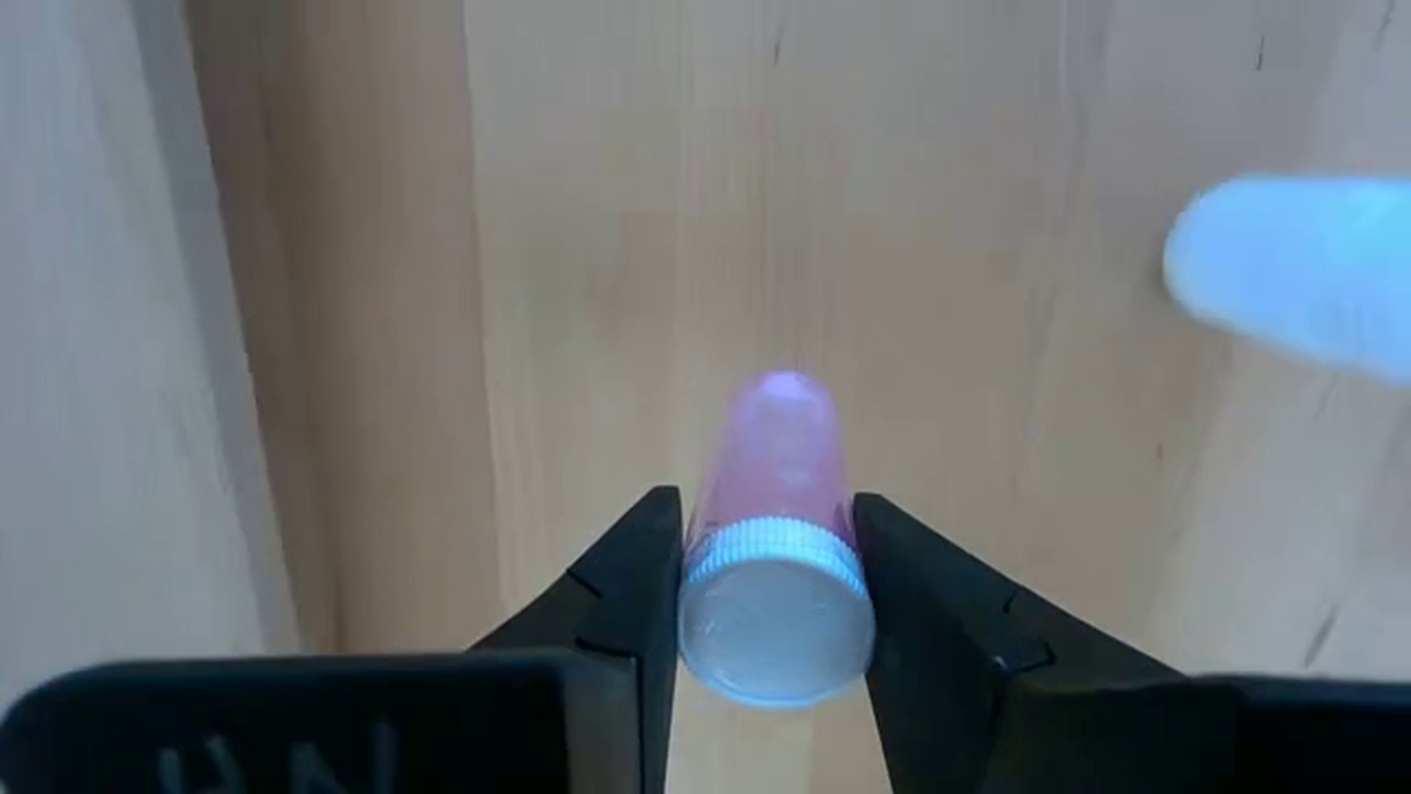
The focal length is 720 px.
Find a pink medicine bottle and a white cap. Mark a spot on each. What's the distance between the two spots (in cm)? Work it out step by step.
Pink medicine bottle: pixel (768, 477), depth ~ 10.2 cm
White cap: pixel (770, 618), depth ~ 8.4 cm
Offset in the image plane ~ 1.5 cm
Depth offset = 10.2 - 8.4 = 1.8 cm
Distance = sqrt(offset in the image plane**2 + depth offset**2) = sqrt(1.5**2 + 1.8**2) = 2.3 cm
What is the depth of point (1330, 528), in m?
0.195
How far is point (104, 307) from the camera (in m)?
0.131
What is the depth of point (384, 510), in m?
0.195
